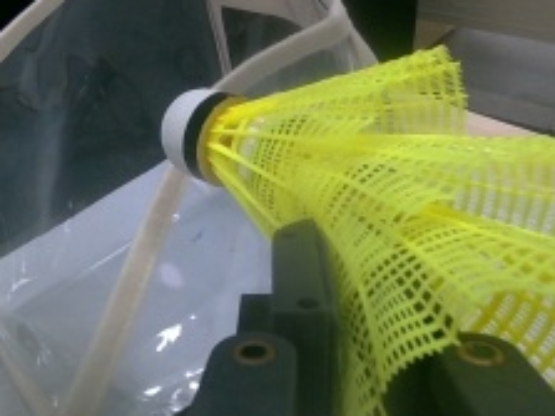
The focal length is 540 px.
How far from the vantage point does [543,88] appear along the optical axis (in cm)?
162.4

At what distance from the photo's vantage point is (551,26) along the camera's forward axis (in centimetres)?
142.2

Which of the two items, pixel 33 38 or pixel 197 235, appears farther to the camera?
pixel 197 235

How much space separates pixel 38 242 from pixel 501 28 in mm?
1455

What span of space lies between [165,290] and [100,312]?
4.8 centimetres

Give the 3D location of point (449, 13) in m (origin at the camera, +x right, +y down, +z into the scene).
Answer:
(0.511, -0.577, 1.621)

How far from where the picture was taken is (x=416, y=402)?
0.073 meters

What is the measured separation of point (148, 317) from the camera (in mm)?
372

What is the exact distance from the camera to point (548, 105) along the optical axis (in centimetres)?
156.8

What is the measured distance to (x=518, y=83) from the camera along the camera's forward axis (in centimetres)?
167.4

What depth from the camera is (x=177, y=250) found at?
41.9cm

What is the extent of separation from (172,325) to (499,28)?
4.849 feet

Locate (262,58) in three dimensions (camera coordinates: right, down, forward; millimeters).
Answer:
(-6, -58, 213)

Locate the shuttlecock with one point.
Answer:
(419, 242)

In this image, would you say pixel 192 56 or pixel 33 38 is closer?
pixel 33 38

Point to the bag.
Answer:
[68, 183]

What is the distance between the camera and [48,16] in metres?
0.296

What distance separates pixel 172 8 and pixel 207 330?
216 mm

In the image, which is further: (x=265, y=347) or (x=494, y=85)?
(x=494, y=85)
